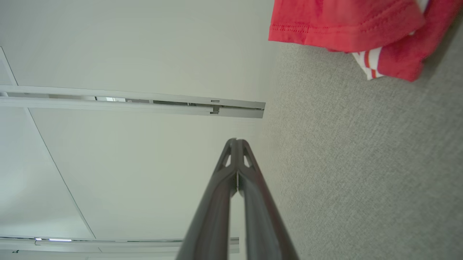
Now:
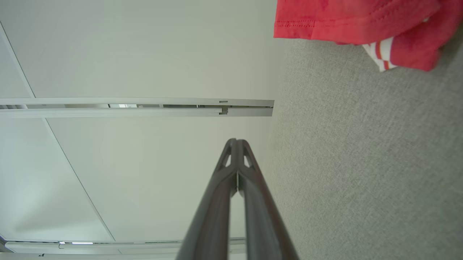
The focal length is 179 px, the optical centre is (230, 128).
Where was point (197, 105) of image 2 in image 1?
[188, 103]
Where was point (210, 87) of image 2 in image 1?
[202, 86]
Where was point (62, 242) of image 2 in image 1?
[38, 239]
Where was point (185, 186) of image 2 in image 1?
[171, 185]
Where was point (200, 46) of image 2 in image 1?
[194, 44]
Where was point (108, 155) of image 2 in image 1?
[92, 150]
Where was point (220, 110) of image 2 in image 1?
[211, 109]
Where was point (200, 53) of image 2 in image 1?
[194, 51]
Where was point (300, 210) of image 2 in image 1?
[286, 211]
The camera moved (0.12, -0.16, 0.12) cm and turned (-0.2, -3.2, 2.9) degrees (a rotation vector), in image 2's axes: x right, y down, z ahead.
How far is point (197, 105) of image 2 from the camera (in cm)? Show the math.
Same point in image 1: (188, 103)
Lens distortion: small
Without the rotation = (188, 103) rotated by (0.2, 3.2, -2.9) degrees = (197, 105)
Parallax in x = 197 - 197 = 0 px, too small to triangulate
Depth ≈ 74.7 cm
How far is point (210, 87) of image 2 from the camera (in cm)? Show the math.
Same point in image 1: (202, 86)
Lens distortion: small
Without the rotation = (202, 86) rotated by (0.2, 3.2, -2.9) degrees = (210, 87)
Parallax in x = 210 - 210 = 0 px, too small to triangulate
Depth ≈ 72.2 cm
